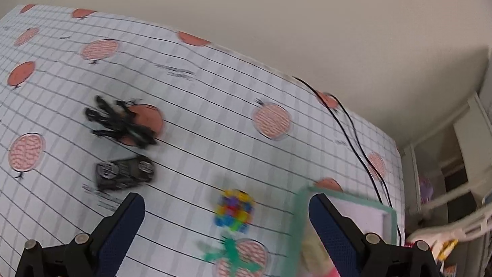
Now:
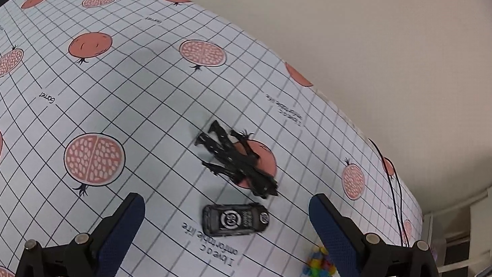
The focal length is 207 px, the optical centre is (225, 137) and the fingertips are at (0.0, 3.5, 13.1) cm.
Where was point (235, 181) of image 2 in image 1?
[117, 139]
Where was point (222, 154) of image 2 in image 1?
[107, 121]
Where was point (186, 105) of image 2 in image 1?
[84, 93]
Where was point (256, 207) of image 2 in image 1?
[138, 158]
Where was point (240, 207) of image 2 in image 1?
[122, 160]
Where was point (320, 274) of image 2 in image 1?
[238, 224]
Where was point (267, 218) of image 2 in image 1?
[149, 166]
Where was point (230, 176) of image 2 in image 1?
[112, 137]
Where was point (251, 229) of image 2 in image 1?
[129, 177]
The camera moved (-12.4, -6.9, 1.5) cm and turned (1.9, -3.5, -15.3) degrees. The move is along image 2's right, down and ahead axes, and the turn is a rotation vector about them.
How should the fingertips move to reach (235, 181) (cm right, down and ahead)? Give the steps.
Match in image 1: (117, 139)
Lens distortion: too large to triangulate
Depth by eye ~ 21.7 cm
Right of the camera = (x - centre x) * depth / focal length = (235 - 225) * 21.7 / 207 = 1.0 cm
Down from the camera = (y - centre y) * depth / focal length = (181 - 137) * 21.7 / 207 = 4.6 cm
From the fingertips = (right, down, depth) - fingertips = (1.0, 4.6, 21.7) - (0.0, 3.5, 13.1) = (1.0, 1.1, 8.6) cm
Would closing now pinch that exact spot? no
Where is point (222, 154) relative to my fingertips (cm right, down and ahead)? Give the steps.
Match in image 1: (107, 121)
Lens distortion: too large to triangulate
Depth by eye ~ 22.1 cm
Right of the camera = (x - centre x) * depth / focal length = (222 - 225) * 22.1 / 207 = -0.3 cm
Down from the camera = (y - centre y) * depth / focal length = (154 - 137) * 22.1 / 207 = 1.8 cm
From the fingertips = (right, down, depth) - fingertips = (-0.3, 1.8, 22.1) - (0.0, 3.5, 13.1) = (-0.3, -1.7, 9.0) cm
Would closing now pinch that exact spot? no
